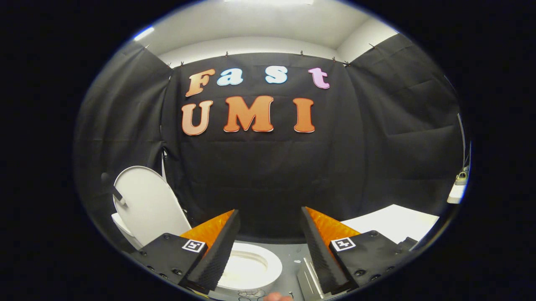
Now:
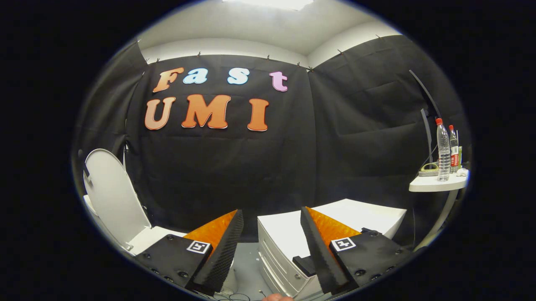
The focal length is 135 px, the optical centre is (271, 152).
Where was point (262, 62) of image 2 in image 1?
[297, 58]
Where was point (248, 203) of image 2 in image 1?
[296, 207]
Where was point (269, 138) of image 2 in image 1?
[316, 140]
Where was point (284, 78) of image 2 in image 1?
[324, 75]
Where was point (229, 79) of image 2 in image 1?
[267, 78]
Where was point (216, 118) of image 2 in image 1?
[260, 121]
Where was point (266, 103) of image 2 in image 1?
[311, 102]
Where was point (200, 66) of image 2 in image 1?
[232, 66]
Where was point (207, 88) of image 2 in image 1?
[246, 89]
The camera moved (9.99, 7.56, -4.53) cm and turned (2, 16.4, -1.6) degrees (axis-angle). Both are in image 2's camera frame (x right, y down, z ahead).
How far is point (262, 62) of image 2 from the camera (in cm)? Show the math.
In image 1: (297, 58)
Lens distortion: too large to triangulate
Depth by eye ≈ 123.7 cm
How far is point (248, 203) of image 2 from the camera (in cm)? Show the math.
In image 1: (296, 207)
Lens distortion: too large to triangulate
Depth by eye ≈ 118.7 cm
